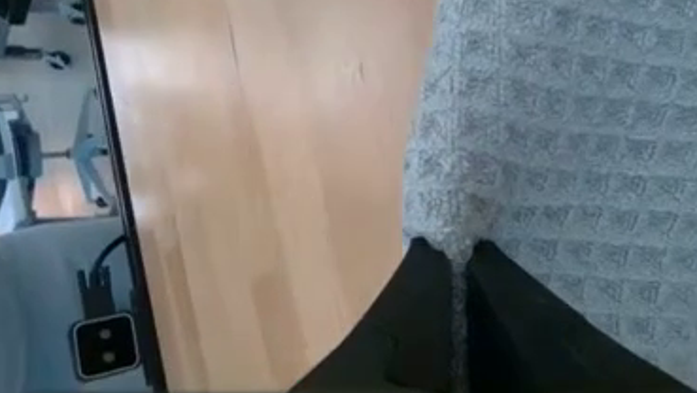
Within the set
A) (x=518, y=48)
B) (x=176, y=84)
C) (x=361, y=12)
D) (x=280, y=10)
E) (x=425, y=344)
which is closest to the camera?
(x=425, y=344)

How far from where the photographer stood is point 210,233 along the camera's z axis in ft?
1.263

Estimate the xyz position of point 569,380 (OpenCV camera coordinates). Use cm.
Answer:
(2.2, 1.8, 6.0)

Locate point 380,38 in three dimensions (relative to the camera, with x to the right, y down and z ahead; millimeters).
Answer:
(12, -59, 228)

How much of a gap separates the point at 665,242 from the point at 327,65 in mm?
179

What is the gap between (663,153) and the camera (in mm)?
102

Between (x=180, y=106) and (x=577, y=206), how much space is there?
34.0 centimetres

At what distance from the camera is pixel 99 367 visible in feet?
1.585

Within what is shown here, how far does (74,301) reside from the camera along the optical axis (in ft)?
1.716

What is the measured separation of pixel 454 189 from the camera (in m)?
0.100

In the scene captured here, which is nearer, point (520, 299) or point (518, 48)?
point (520, 299)

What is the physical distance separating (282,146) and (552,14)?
8.27 inches

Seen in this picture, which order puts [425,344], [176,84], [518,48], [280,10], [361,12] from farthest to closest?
[176,84] > [280,10] > [361,12] > [518,48] > [425,344]

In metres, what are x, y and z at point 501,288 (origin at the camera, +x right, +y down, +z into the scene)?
(0.021, 0.013, 0.083)

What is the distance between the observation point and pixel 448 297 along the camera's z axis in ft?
0.267

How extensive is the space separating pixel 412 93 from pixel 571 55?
0.388ft

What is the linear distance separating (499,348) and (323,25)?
205mm

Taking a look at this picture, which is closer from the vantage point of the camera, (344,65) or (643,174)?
(643,174)

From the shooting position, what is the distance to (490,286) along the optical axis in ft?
0.278

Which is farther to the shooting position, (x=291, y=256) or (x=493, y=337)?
(x=291, y=256)

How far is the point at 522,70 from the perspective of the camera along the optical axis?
0.101 meters

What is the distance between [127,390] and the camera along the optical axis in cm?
48.7

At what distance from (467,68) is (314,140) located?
177 millimetres
